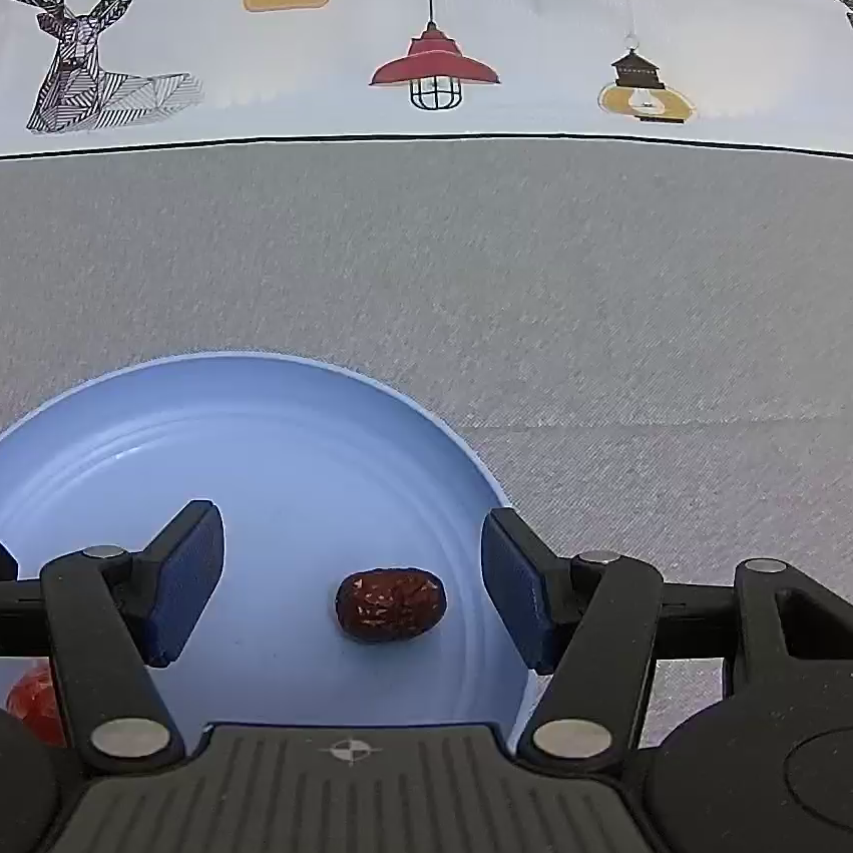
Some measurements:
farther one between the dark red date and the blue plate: The blue plate.
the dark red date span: 3.5 cm.
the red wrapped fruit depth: 16.2 cm.
